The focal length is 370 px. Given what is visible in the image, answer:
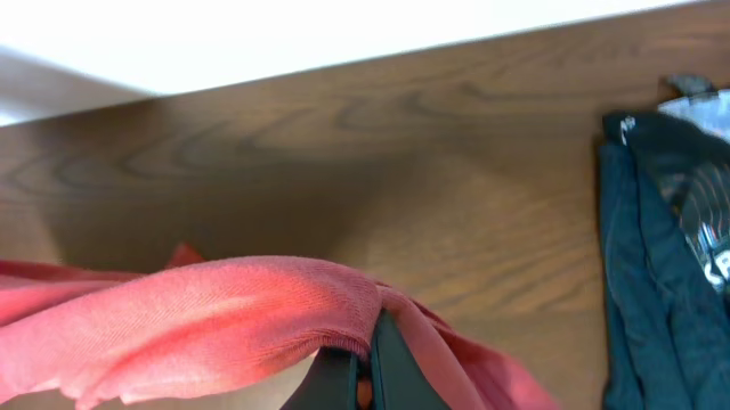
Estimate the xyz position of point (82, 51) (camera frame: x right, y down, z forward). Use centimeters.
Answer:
(-35.9, -19.5, 47.1)

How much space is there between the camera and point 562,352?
1.201ft

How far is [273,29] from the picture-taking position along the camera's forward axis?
457 millimetres

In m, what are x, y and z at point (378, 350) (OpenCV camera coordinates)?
(0.003, 0.028, 0.070)

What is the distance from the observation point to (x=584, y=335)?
0.367 m

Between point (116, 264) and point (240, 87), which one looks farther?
point (240, 87)

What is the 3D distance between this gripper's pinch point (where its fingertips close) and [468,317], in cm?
33.0

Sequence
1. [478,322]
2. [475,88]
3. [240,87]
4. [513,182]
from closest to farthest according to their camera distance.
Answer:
[478,322], [513,182], [475,88], [240,87]

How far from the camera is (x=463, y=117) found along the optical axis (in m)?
0.462

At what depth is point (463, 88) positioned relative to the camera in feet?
1.559

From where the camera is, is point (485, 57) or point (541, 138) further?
point (485, 57)

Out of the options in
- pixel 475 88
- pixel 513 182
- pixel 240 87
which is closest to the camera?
pixel 513 182

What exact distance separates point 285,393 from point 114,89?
0.494m

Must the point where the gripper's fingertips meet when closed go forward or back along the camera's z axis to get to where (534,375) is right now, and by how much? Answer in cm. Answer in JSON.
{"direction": "forward", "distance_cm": 27.0}

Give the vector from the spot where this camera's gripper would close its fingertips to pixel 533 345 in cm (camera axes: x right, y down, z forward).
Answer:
(17.4, 11.0, 27.8)

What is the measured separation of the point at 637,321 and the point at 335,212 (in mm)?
324

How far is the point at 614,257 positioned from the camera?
36.3cm

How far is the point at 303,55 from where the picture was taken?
1.653ft

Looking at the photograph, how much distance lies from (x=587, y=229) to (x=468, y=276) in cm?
13.8

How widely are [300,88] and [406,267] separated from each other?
29.1 centimetres

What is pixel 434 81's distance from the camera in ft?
1.596

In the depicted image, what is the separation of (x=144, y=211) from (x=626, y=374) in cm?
58.9

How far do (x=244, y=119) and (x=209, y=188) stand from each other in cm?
11.0

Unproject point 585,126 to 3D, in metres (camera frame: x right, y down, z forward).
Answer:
(0.262, -0.089, 0.430)

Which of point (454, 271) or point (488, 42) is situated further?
point (488, 42)

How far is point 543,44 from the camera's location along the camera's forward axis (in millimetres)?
472

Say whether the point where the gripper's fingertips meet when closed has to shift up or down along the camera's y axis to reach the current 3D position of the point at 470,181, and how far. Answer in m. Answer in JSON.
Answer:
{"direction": "up", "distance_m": 0.060}
